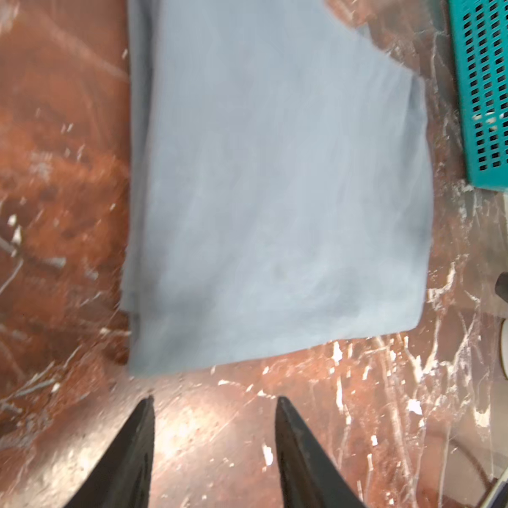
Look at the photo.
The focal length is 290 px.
How far in front of the end effector tip, along its axis, is the slate grey-blue t-shirt @ (275, 198)?
A) 39mm
B) 80mm
C) 9mm
D) 19mm
Answer:
B
How far must I translate sideways so my jaws align with the slate grey-blue t-shirt @ (275, 198)?
A) 33mm to the left
B) 33mm to the right
Answer:
B
